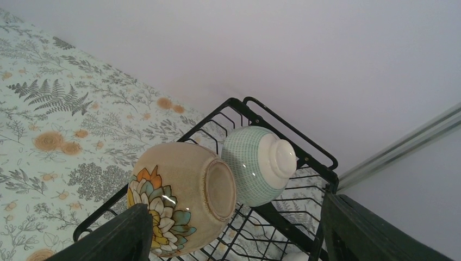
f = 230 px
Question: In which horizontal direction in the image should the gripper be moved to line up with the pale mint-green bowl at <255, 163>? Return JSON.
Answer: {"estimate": "right"}

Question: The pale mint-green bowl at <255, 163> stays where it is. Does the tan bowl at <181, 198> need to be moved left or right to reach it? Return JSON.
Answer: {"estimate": "right"}

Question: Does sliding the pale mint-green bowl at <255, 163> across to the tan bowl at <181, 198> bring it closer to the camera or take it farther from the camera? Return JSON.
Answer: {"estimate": "closer"}

